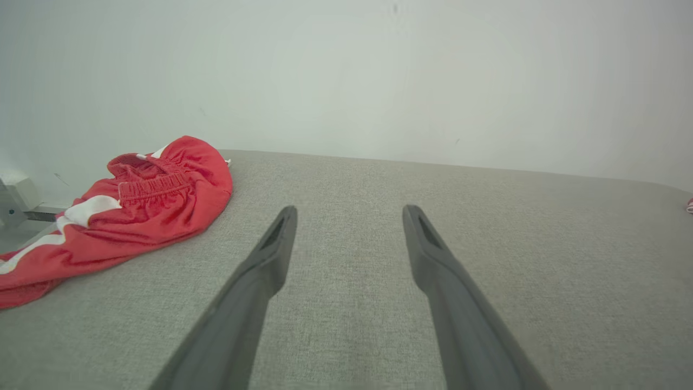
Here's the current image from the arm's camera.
**Which sits further from the lens, pixel <551, 363> or pixel <285, 88>? Reply in plain English.**
Of pixel <285, 88> and pixel <551, 363>, the one with the larger depth is pixel <285, 88>.

**Which of these is closer to the viewer: pixel <408, 52> or pixel <65, 356>? Reply in plain English.**
Comparing pixel <408, 52> with pixel <65, 356>, the nearer to the camera is pixel <65, 356>.

**Please estimate how far pixel <285, 88> lies from pixel <65, 356>. Roughly is fine. Reply in plain English.**
The straight-line distance between pixel <285, 88> and pixel <65, 356> is 21 inches.

**Pixel <275, 283> vs pixel <543, 262>, which is nearer the lens? Reply in plain English.**
Between pixel <275, 283> and pixel <543, 262>, the one that comes first in depth is pixel <275, 283>.

**I need the actual distance from pixel <551, 363> to pixel <275, 283>, not the on-screen one. Roughly is fine. Reply in plain English.**
Straight-line distance, pixel <551, 363> to pixel <275, 283>: 9 inches.

**Looking at this photo, what's the depth of pixel <548, 102>? Roughly is fine. Reply in plain English.**
Looking through the camera, pixel <548, 102> is about 23 inches away.

